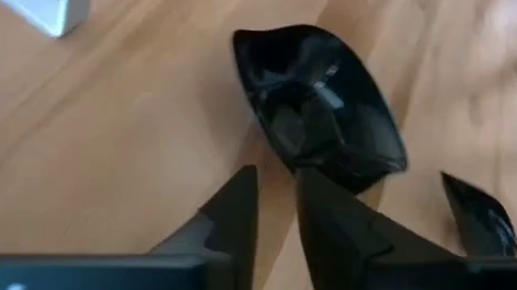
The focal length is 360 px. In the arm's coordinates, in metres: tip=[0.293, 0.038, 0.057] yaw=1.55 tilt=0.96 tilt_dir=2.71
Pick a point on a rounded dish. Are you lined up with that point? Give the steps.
Rounded dish: pixel (319, 106)
Going straight down, the gripper lands at: (209, 224)
Error right in the picture ≈ 0.040 m
Error up in the picture ≈ 0.053 m
Picture right, in the arm's axes = (cos(yaw), sin(yaw)) = (cos(1.55), sin(1.55)) = (0.021, 1.000)
Picture up, in the arm's axes = (-sin(yaw), cos(yaw)) = (-1.000, 0.021)
Move = error right × picture right + error up × picture up = 0.040 × (0.021, 1.000) + 0.053 × (-1.000, 0.021) = (-0.052, 0.041) m
Target = tip + move = (0.293, 0.038) + (-0.052, 0.041) = (0.241, 0.079) m
Distance to move = √((-0.052)² + 0.041²) = 0.066 m
Lined up (within 0.02 m)? 0.066 ≥ 0.02, so no
